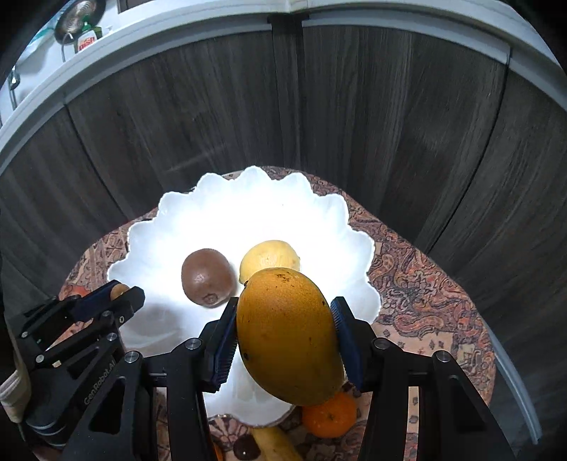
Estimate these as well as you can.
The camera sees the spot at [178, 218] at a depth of 10.4 in.
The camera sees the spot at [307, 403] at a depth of 3.4 in.
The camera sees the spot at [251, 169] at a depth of 10.8 in.
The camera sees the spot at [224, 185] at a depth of 10.9 in.
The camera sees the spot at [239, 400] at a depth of 5.6 in.
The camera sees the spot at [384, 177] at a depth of 12.5 in.
